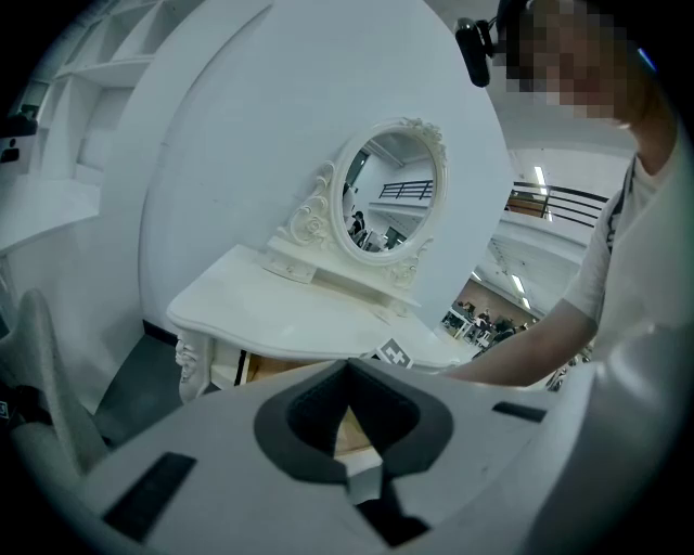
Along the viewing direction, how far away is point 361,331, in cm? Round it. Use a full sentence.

The estimated depth of point 361,331 from the camera is 47 cm.

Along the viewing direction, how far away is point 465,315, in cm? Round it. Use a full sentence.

The estimated depth of point 465,315 from the camera is 456 cm.

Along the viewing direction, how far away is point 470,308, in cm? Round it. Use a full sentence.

The estimated depth of point 470,308 from the camera is 450 cm.

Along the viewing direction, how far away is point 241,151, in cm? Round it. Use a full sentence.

The estimated depth of point 241,151 from the camera is 46 cm.

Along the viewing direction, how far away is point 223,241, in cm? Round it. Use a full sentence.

The estimated depth of point 223,241 from the camera is 57 cm.

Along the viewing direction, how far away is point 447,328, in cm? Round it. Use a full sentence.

The estimated depth of point 447,328 from the camera is 473 cm.

